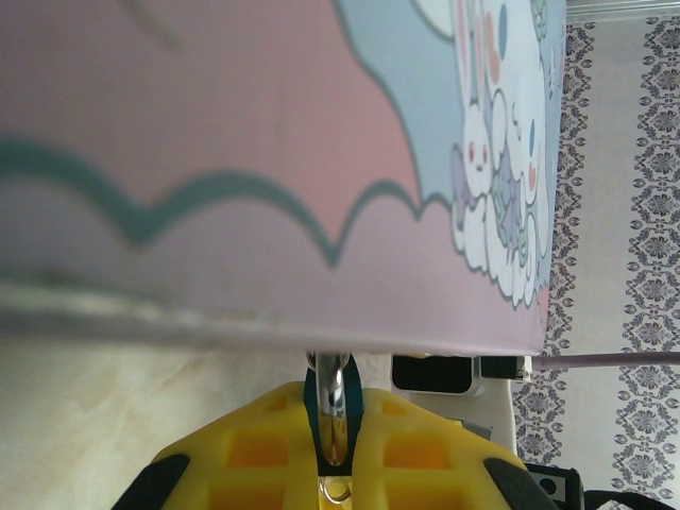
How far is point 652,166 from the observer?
0.586 metres

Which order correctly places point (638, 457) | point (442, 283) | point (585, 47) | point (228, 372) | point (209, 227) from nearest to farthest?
point (209, 227), point (442, 283), point (228, 372), point (638, 457), point (585, 47)

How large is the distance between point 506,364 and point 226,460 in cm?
16.5

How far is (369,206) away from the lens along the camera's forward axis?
6.4 centimetres

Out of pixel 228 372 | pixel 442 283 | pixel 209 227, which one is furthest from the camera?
pixel 228 372

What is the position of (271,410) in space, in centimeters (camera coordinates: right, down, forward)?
(-1.2, 2.9, 8.0)

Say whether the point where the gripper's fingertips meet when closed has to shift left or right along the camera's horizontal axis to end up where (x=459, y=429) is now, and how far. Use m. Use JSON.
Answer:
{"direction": "right", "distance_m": 0.021}

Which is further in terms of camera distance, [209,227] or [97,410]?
[97,410]

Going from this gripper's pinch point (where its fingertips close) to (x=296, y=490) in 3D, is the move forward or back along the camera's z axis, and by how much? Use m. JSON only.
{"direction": "back", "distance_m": 0.038}

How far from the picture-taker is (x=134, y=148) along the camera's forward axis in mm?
38

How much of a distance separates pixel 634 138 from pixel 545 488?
2.027 ft

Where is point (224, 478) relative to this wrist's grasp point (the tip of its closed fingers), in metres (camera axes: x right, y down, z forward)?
(-0.016, -0.003, -0.036)

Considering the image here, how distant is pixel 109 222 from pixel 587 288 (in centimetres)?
68.2

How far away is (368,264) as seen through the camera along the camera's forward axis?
6.5 centimetres

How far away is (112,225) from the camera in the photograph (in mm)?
38

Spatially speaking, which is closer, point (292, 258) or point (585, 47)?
point (292, 258)

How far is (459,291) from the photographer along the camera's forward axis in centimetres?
9.5

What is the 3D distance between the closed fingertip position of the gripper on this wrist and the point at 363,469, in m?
0.034

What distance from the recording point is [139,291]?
0.131ft

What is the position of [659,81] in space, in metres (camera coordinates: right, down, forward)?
(0.467, -0.254, 0.592)

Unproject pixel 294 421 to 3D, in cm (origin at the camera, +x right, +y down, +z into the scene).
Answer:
(-0.7, 2.9, 7.4)

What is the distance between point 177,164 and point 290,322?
0.023 metres

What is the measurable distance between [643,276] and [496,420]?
53.3 cm

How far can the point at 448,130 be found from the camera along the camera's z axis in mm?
86

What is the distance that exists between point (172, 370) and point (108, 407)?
0.081 feet

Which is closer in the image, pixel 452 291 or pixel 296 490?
pixel 296 490

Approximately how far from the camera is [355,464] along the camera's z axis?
0.202 ft
